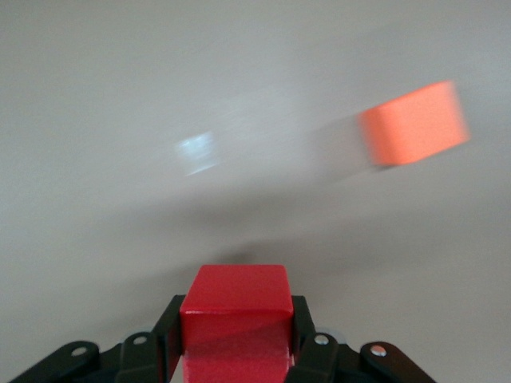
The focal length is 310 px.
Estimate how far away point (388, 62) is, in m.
0.261
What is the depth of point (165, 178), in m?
0.261
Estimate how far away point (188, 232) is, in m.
0.268
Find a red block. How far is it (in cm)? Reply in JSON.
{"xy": [236, 307], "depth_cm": 13.1}
